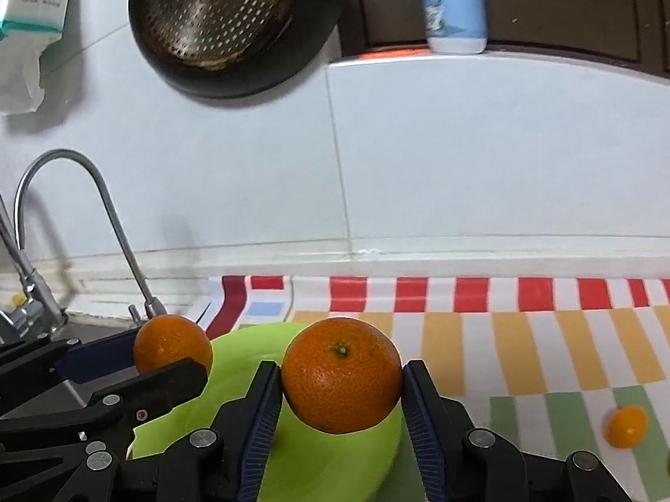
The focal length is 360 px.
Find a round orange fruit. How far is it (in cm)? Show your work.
Pixel: (340, 368)
Edge pixels: (341, 317), (341, 433)
Size in the image = 433 − 317 = 116 px
Real size ≈ 3.8 cm
Depth = focal length × real size ÷ size in the image = 360 × 3.8 ÷ 116 = 11.8 cm
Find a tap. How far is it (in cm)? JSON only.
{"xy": [41, 308], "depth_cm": 42.2}
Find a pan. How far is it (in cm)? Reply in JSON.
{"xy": [246, 9], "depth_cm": 23.3}
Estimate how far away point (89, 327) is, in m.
0.445
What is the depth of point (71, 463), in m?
0.068
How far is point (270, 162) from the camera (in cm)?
35.8
